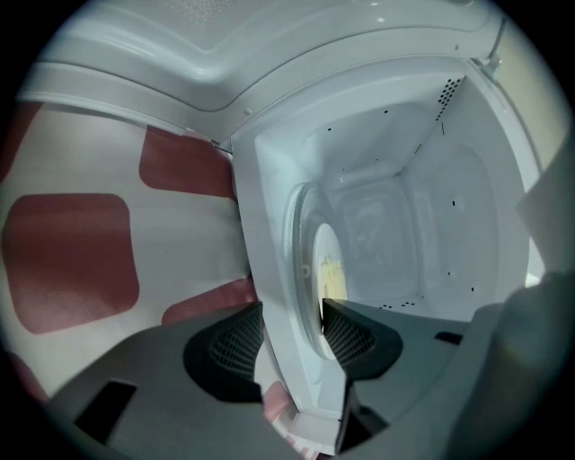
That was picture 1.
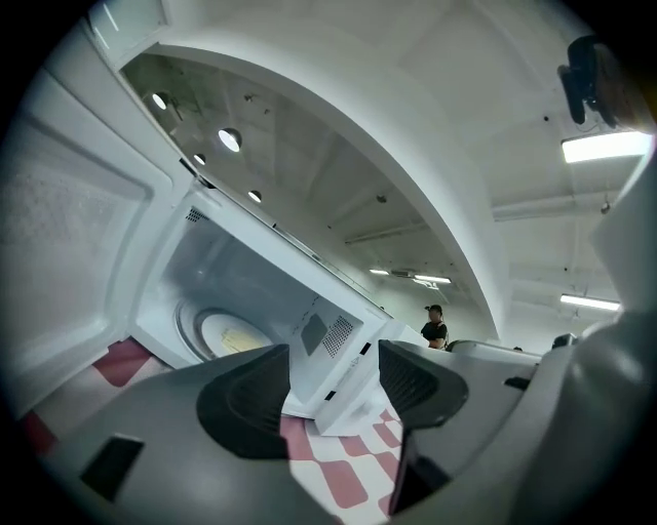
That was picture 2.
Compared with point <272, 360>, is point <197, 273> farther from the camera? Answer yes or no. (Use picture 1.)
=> no
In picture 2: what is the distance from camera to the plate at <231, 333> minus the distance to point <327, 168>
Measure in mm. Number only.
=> -3054
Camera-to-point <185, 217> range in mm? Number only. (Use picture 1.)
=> 84
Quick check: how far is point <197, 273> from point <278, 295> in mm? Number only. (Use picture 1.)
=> 61
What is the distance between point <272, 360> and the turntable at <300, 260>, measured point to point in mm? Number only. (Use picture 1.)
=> 123
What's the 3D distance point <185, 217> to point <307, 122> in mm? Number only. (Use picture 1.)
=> 116
